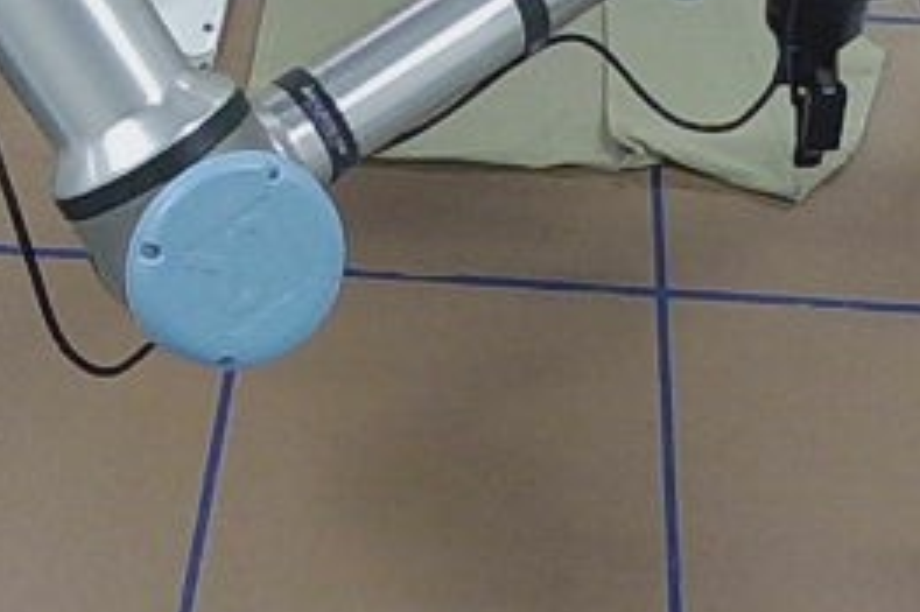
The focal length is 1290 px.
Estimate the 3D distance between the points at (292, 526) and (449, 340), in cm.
23.4
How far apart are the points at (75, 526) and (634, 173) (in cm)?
64.5
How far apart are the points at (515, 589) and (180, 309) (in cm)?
51.0
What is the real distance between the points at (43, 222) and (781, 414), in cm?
73.4
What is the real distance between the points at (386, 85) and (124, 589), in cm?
48.8
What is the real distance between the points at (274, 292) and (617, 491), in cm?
53.3
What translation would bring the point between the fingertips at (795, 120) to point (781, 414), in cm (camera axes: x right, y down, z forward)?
1.5, 24.9, 9.4
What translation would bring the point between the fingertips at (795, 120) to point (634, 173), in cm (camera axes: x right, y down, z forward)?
-9.0, 1.6, 25.4
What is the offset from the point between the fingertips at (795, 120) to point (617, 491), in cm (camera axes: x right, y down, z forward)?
-13.9, 31.3, 5.4
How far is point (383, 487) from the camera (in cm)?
111.7
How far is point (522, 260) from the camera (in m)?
1.260
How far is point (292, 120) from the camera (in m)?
0.827
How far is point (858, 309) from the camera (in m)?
1.225
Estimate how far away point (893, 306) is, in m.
1.232
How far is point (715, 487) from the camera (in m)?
1.118
